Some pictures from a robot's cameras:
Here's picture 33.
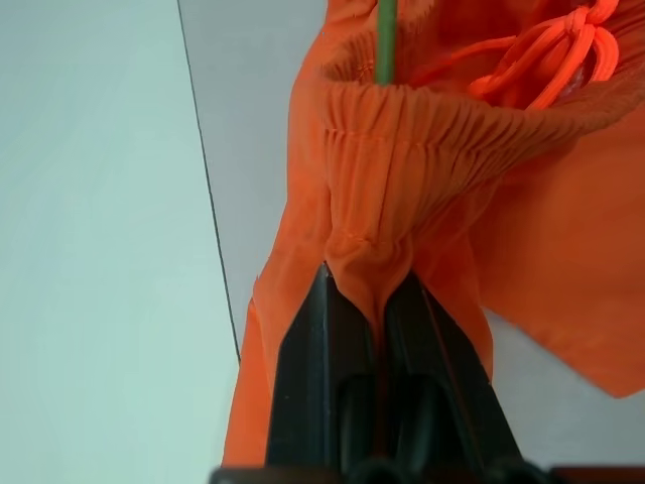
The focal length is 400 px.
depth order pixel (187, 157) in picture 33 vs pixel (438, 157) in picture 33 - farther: pixel (187, 157) in picture 33
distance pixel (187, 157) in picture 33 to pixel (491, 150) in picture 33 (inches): 12.3
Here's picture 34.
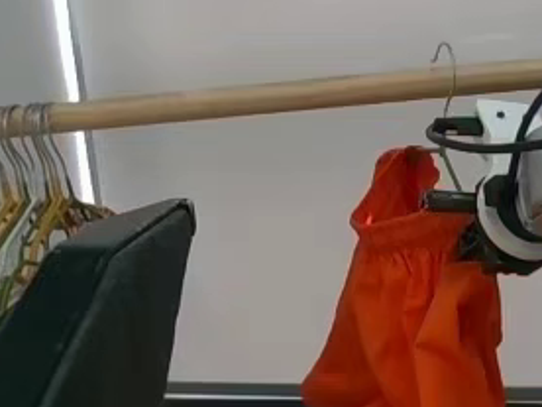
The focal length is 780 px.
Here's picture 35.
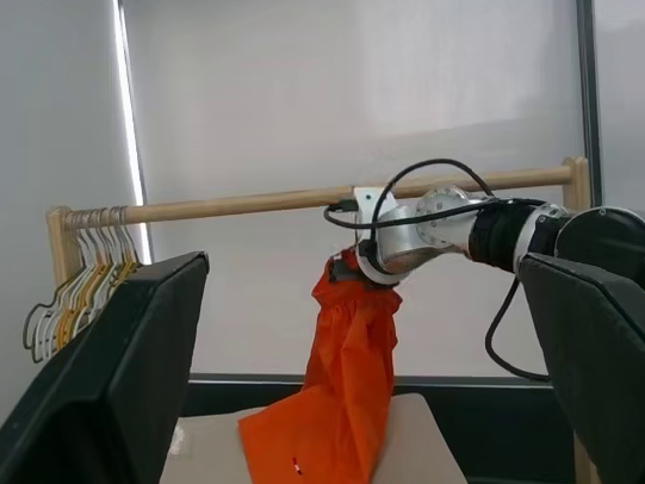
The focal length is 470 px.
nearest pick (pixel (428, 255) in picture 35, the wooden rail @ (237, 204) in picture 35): pixel (428, 255) in picture 35
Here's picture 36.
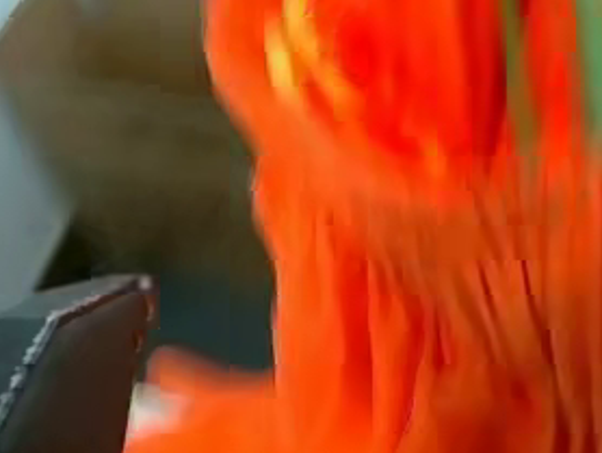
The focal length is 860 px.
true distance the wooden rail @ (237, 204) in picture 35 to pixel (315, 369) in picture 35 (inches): 11.0
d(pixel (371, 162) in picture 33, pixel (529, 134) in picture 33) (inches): 1.0
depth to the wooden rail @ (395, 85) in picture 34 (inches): 24.4
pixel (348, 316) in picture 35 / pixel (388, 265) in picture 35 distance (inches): 4.1
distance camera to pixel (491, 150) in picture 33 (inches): 2.5
